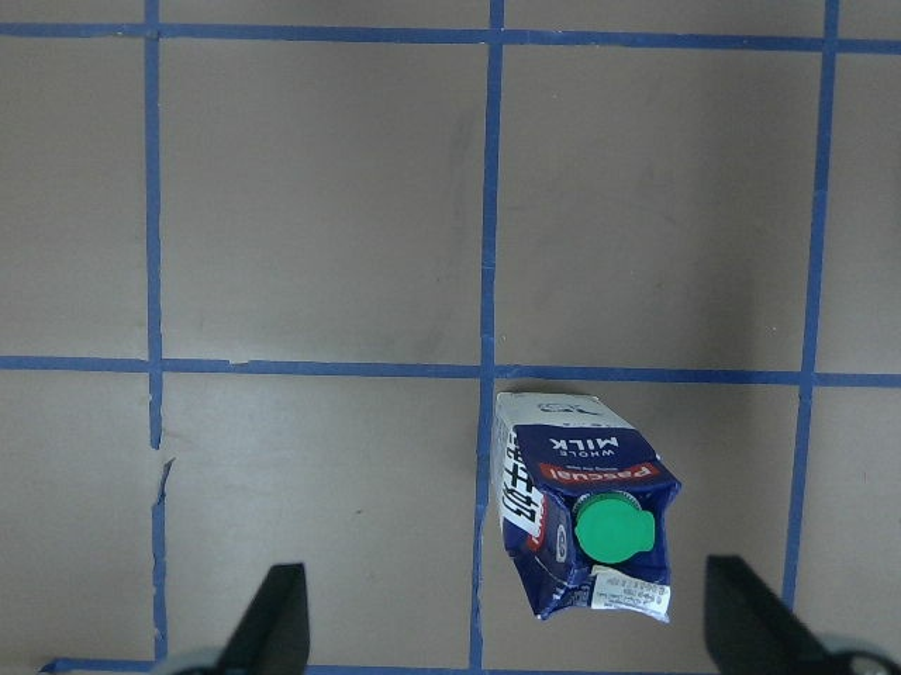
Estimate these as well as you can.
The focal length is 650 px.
Operator: side-to-side offset of the green cap from fingertips
Robot: 6.1 cm right.
Operator: How far does the hand have to reach forward to get level with the green cap?
Robot: 13.2 cm.
